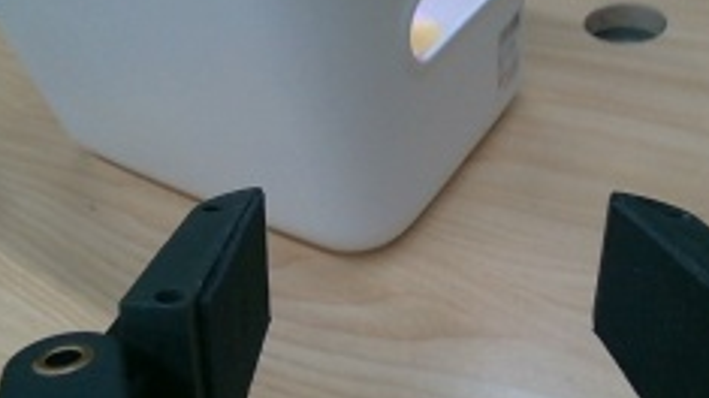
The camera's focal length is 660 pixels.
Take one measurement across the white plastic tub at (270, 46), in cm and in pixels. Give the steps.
True size ≈ 25.0 cm
Edge pixels: (19, 52), (517, 52)
Size in the image = 517 - 19 = 498 px
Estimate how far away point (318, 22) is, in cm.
21.1
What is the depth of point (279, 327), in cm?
28.5
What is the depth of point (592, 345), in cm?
25.4
